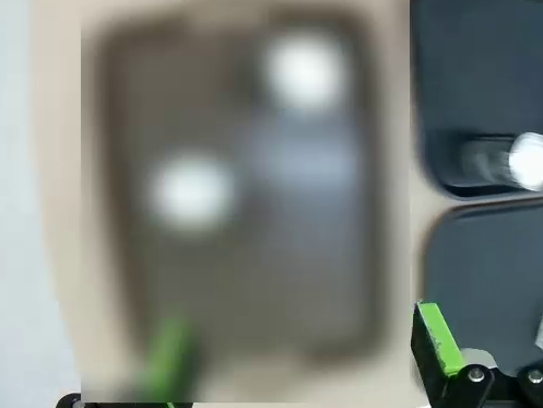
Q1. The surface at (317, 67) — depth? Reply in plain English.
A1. It's about 15.3 in away.

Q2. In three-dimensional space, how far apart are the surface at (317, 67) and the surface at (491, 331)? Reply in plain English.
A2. That's roughly 15.8 in.

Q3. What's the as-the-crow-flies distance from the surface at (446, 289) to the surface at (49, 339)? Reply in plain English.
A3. Somewhere around 19.3 in.

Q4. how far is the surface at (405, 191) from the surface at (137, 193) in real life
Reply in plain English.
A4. My estimate is 11.3 in.

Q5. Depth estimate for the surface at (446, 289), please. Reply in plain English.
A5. 17.2 in or so.

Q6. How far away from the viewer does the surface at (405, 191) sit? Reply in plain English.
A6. The camera is 16.4 in from the surface at (405, 191).

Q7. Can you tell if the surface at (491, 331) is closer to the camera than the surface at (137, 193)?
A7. No

